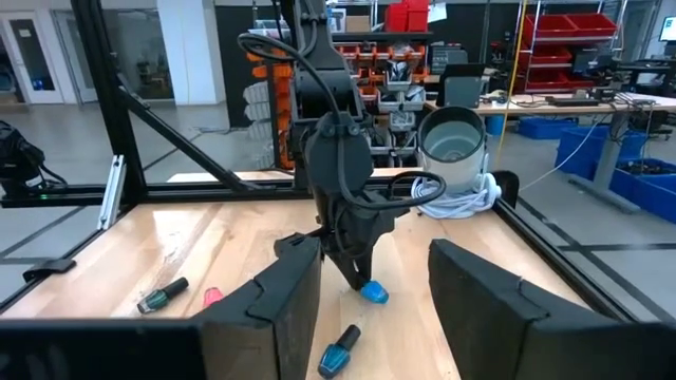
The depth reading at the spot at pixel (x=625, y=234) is 7.2 ft.
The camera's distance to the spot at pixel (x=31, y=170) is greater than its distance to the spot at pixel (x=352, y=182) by 1.2 ft.
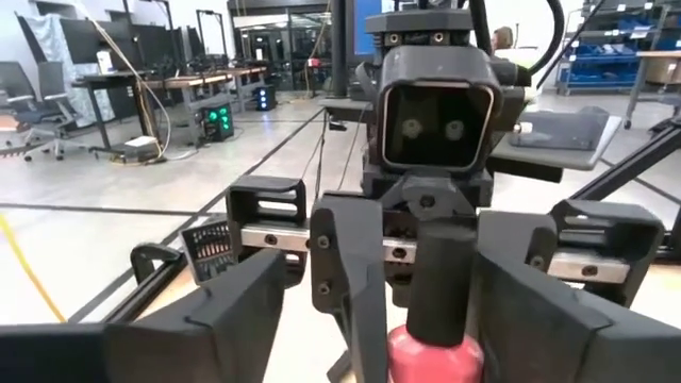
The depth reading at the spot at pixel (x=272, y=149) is 13.6 ft.
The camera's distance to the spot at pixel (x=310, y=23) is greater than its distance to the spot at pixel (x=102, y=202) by 8.7 ft.
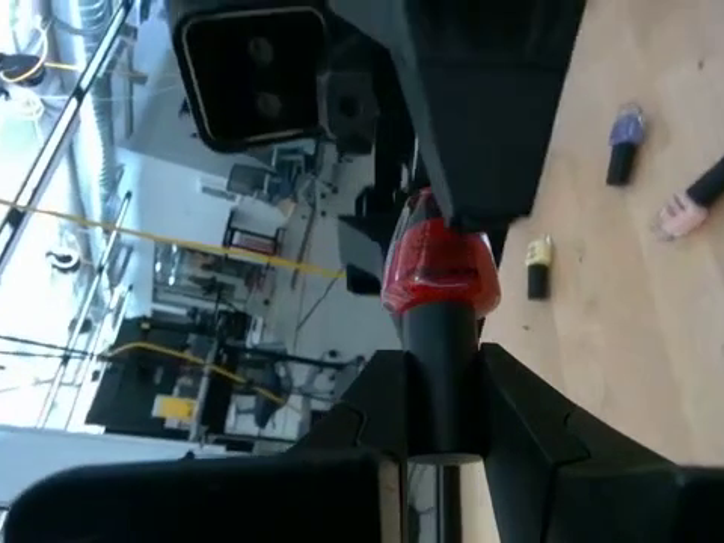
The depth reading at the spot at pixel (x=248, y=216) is 19.7 ft.
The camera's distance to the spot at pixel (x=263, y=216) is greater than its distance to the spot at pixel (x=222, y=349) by 10.6 ft.
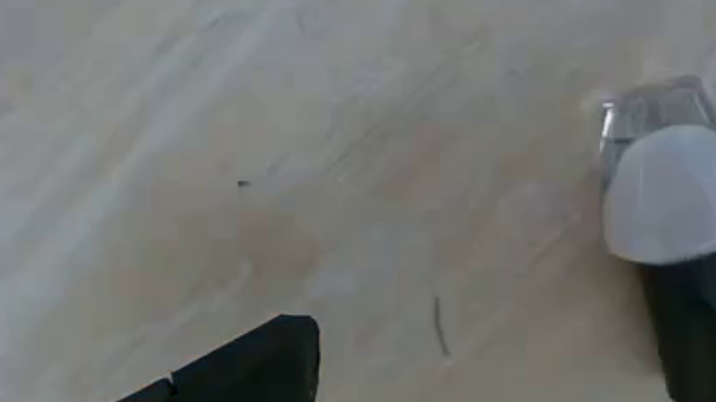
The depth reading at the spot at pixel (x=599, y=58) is 0.4 ft.
